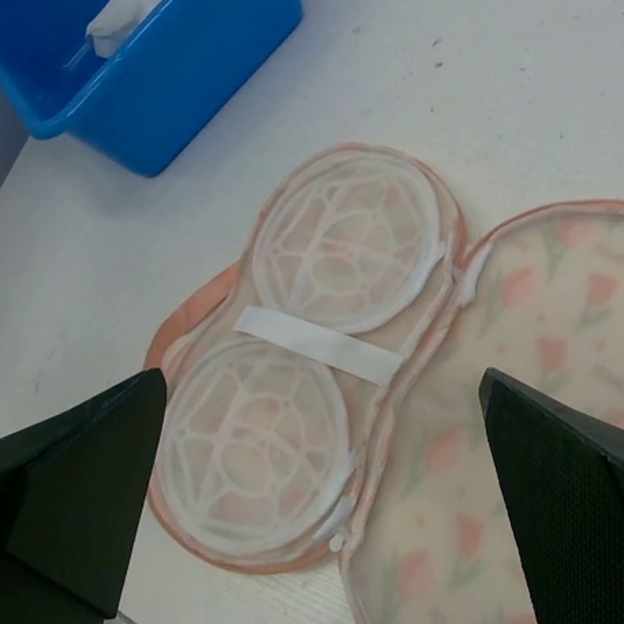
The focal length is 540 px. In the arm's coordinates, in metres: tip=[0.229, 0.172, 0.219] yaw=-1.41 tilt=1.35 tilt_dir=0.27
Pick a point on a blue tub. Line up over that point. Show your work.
Blue tub: pixel (138, 104)
Going straight down, the gripper lands at: (476, 471)
Gap right in the picture: about -0.245 m
Gap up in the picture: about 0.327 m
Picture right, in the arm's axes = (cos(yaw), sin(yaw)) = (cos(-1.41), sin(-1.41)) = (0.160, -0.987)
Picture up, in the arm's axes = (-sin(yaw), cos(yaw)) = (0.987, 0.160)
Move = gap right * picture right + gap up * picture up = -0.245 * (0.160, -0.987) + 0.327 * (0.987, 0.160) = (0.284, 0.294) m
New position = tip + move = (0.229, 0.172) + (0.284, 0.294) = (0.513, 0.466) m
Length of the move = sqrt(0.284^2 + 0.294^2) = 0.409 m
Already lined up (within 0.02 m)? 0.409 >= 0.02, so no
